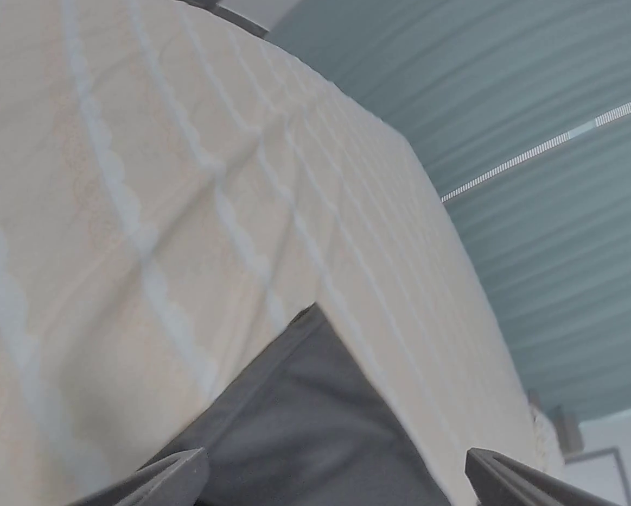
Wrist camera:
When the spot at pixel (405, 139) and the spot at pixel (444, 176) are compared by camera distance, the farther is the spot at pixel (444, 176).
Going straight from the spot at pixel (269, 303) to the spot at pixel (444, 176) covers 150.1 cm.
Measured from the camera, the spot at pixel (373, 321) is 28.9 cm away.
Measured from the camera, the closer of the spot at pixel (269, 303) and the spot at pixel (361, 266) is the spot at pixel (269, 303).
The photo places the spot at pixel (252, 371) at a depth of 15.7 cm.
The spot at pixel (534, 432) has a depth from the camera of 95.1 cm.
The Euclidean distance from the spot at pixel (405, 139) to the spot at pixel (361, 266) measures 109.0 cm.
